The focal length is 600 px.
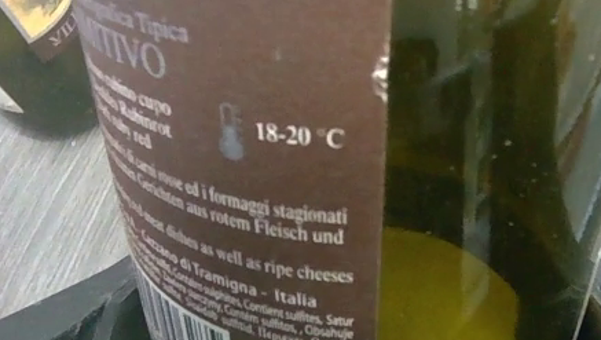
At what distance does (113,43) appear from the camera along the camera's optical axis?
63mm

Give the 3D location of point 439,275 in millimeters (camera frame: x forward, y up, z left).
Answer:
(66, -12, -16)

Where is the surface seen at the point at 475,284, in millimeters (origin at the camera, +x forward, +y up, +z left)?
(68, -13, -21)

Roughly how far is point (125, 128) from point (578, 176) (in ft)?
0.169

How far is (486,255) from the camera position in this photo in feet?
0.218

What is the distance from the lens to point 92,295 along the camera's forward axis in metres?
0.102

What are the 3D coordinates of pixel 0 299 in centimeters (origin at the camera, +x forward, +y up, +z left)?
(32.5, -6.7, 15.3)

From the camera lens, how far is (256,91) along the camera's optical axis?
0.186ft

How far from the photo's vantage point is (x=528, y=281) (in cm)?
7.0

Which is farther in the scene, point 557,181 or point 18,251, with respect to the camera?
point 18,251

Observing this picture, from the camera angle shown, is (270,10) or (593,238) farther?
(593,238)

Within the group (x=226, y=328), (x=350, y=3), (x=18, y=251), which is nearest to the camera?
(x=350, y=3)

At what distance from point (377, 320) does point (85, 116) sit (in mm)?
315

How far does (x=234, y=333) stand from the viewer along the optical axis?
7.3 cm

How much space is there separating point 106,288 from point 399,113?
69mm

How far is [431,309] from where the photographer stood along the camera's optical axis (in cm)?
6.8

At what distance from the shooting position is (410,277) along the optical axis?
0.066 metres

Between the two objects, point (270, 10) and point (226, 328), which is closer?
point (270, 10)

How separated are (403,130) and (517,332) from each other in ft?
0.113

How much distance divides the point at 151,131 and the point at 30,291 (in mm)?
296

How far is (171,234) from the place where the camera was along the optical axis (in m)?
0.071

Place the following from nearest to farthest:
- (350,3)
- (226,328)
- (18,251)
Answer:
(350,3), (226,328), (18,251)

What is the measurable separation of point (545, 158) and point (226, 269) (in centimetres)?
3.8
